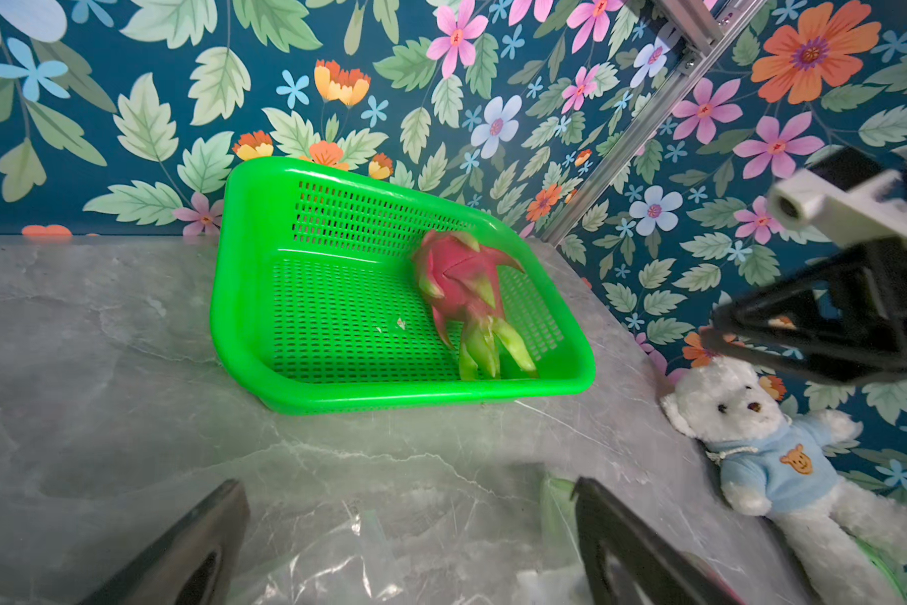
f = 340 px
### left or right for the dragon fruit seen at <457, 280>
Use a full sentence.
The side of the gripper that the dragon fruit seen at <457, 280> is on is the right.

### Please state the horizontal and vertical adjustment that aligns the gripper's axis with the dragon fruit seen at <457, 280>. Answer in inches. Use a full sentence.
The alignment correction needed for the dragon fruit seen at <457, 280> in the tool frame is 1.8 in to the right and 2.5 in down.

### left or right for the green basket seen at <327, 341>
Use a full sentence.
The side of the gripper that the green basket seen at <327, 341> is on is the left.

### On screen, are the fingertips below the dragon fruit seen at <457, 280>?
Yes.

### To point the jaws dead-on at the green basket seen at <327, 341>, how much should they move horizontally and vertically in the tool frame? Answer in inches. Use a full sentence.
The in-plane displacement from the gripper axis to the green basket seen at <327, 341> amounts to 3.7 in to the left and 4.1 in down.

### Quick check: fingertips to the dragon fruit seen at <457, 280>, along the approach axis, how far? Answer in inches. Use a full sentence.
The fingertips would draw even with the dragon fruit seen at <457, 280> after a forward move of 11.5 in.

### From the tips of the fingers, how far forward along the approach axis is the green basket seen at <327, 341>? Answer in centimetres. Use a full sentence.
Moving straight along its axis, the tool tip reaches the level of the green basket seen at <327, 341> after 23.8 cm.

